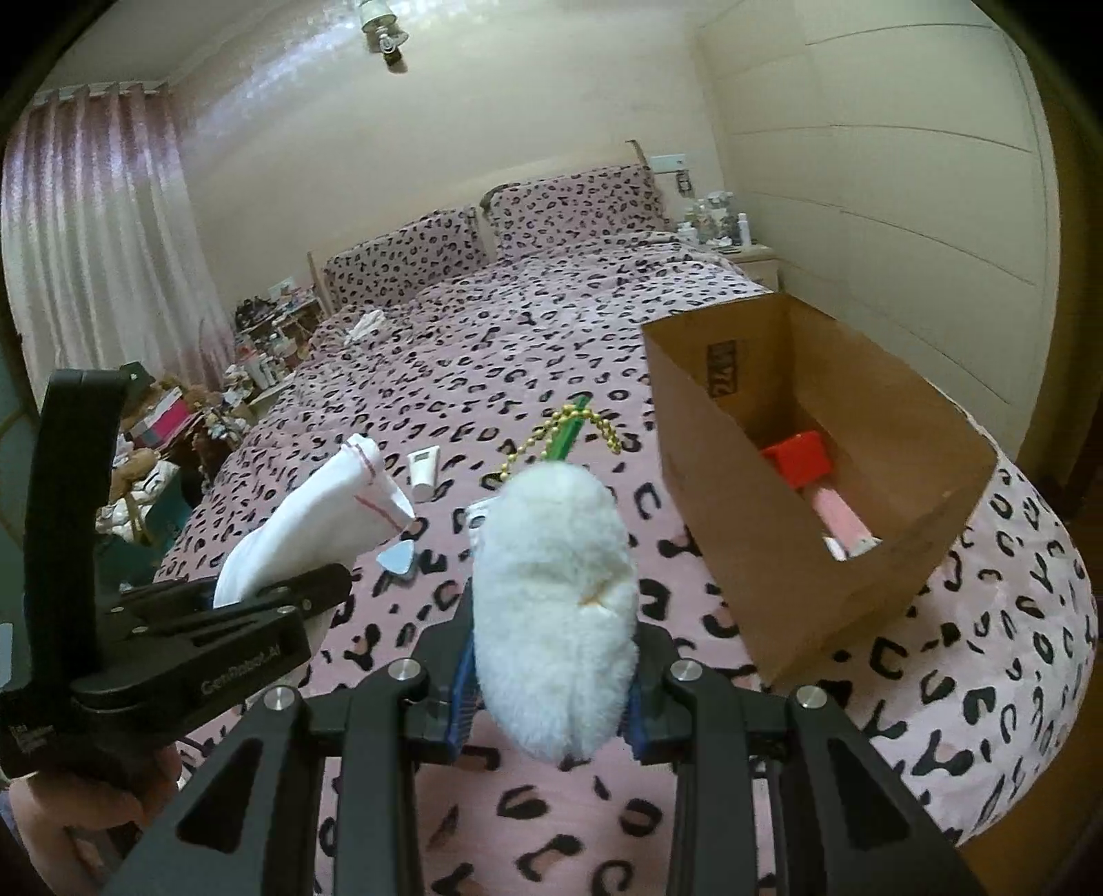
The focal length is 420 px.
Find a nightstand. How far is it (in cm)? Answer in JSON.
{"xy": [756, 259], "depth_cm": 143.0}
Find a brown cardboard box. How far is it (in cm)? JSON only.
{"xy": [749, 374], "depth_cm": 33.2}
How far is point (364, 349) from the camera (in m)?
1.23
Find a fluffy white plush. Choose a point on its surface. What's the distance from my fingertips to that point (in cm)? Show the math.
Where the fingertips would meet: pixel (545, 592), depth ≈ 12.9 cm
Fluffy white plush: pixel (557, 589), depth ≈ 8.0 cm
Ahead = object depth - fingertip depth = 8.0 - 12.9 = -4.9 cm
Right of the fingertips ≈ 0.2 cm
Down from the fingertips ≈ -1.5 cm
Distance = √(ahead² + right² + down²) = √((-4.9)² + 0.2² + (-1.5)²) = 5.1 cm
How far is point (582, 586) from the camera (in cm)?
8.1
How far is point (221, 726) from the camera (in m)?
0.31
